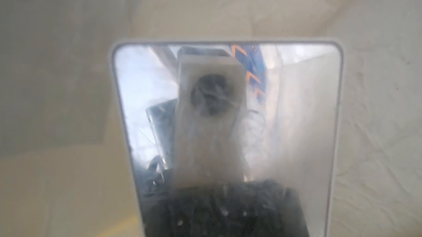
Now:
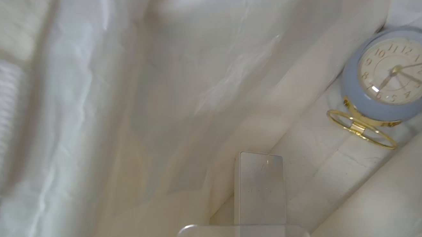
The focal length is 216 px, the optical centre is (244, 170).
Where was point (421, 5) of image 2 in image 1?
out of view
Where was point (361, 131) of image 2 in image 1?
out of view
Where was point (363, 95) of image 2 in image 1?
out of view
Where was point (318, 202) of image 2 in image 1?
[417, 192]
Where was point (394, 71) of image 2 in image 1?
out of view
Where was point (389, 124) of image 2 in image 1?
out of view
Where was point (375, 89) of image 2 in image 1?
out of view
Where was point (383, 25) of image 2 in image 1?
out of view
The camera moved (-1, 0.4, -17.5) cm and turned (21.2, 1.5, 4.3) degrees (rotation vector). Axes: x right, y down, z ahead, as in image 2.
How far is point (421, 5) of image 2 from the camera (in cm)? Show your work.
Same point in image 1: out of view, so can't triangulate
Depth by eye: about 19.6 cm
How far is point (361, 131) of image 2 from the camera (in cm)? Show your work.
Same point in image 1: out of view, so can't triangulate
Depth by eye: about 25.8 cm
